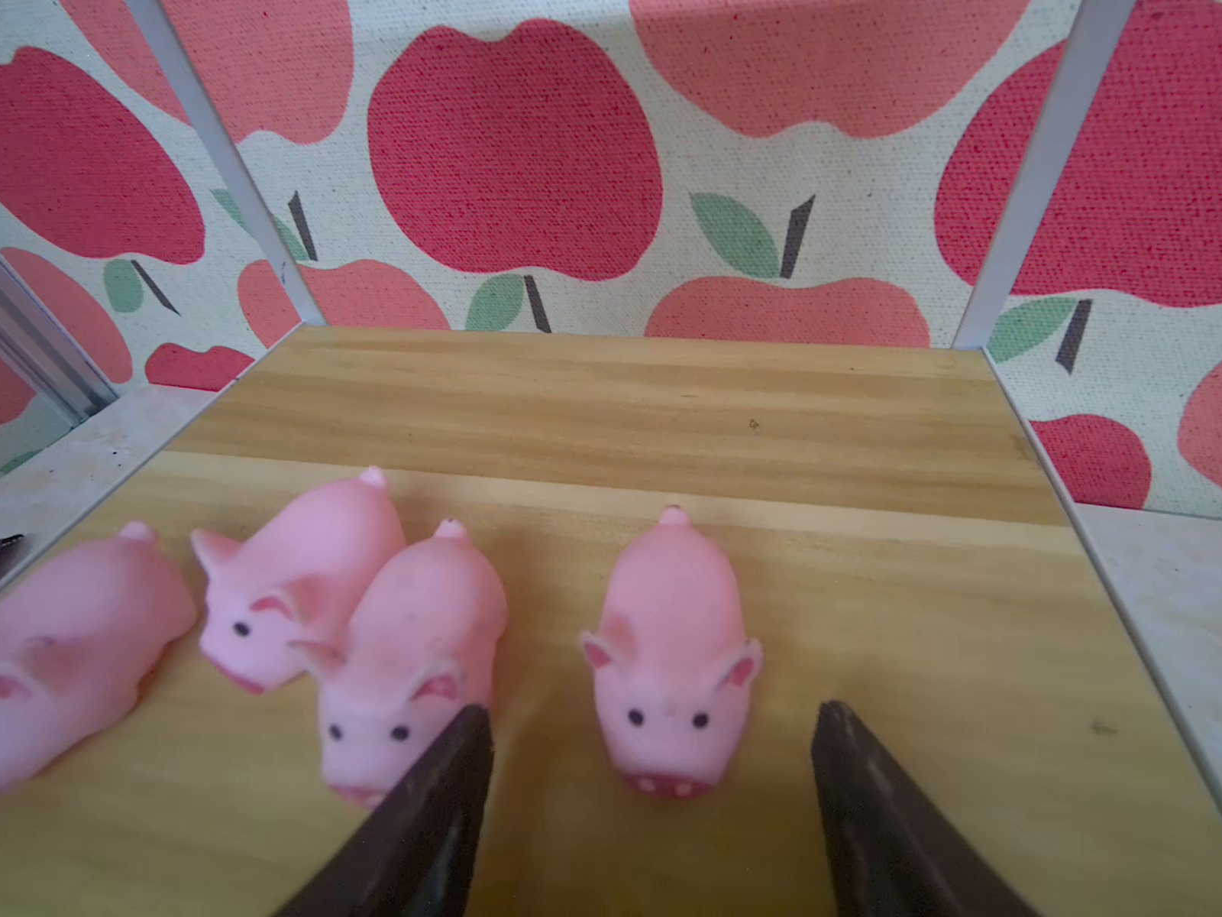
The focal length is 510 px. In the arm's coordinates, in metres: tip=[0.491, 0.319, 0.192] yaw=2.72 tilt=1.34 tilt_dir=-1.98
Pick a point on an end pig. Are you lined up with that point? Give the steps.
End pig: at (669, 635)
Spot straight below the gripper: (645, 728)
Gap right in the image ≈ 0.005 m
Gap up in the image ≈ 0.010 m
Image right, in the arm's axes = (cos(yaw), sin(yaw)) = (cos(2.72), sin(2.72)) = (-0.912, 0.409)
Image up, in the arm's axes = (-sin(yaw), cos(yaw)) = (-0.409, -0.912)
Move = gap right * image right + gap up * image up = 0.005 * (-0.912, 0.409) + 0.010 * (-0.409, -0.912) = (-0.009, -0.007) m
Goal = tip + move = (0.491, 0.319) + (-0.009, -0.007) = (0.482, 0.312) m
Distance to move = sqrt((-0.009)^2 + (-0.007)^2) = 0.011 m
Lined up (within 0.02 m)? 0.011 < 0.02, so yes
